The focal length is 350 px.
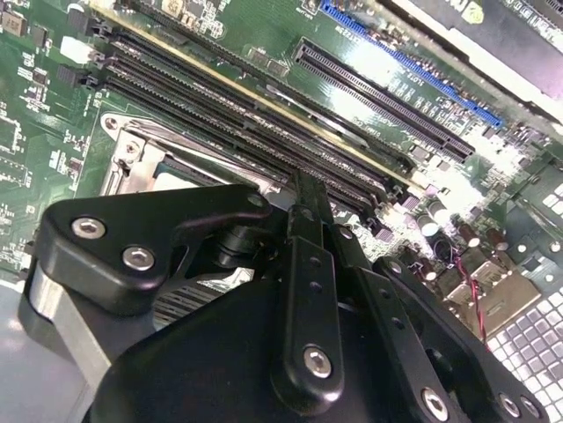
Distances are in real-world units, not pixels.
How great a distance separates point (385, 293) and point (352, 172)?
89 millimetres

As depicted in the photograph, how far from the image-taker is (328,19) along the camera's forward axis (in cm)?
13.6

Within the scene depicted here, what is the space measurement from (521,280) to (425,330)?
0.112 m

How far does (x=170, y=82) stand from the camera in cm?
14.6

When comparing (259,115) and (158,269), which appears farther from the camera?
(259,115)

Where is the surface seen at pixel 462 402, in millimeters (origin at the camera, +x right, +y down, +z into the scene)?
(44, 47, 84)

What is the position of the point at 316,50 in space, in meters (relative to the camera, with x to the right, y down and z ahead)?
(0.014, -0.061, 0.134)

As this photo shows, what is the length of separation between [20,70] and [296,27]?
118mm

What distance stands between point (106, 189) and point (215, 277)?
3.71 inches

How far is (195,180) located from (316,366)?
12.3cm

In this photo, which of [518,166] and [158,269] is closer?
[158,269]

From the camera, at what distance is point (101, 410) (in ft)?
0.162

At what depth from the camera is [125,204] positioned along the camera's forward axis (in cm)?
8.2

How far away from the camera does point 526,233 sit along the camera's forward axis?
177mm

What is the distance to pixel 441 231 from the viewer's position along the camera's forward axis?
7.50 inches

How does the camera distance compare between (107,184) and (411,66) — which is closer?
(411,66)

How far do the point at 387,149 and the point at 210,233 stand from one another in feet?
0.319

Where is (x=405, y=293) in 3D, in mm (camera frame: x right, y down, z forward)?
(39, 26, 107)

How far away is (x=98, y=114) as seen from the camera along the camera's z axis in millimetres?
157

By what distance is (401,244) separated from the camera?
0.641 feet

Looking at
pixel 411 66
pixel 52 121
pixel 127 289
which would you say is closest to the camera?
pixel 127 289

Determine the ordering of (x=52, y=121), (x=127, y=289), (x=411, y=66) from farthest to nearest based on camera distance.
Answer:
(x=52, y=121)
(x=411, y=66)
(x=127, y=289)

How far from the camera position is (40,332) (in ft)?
0.251
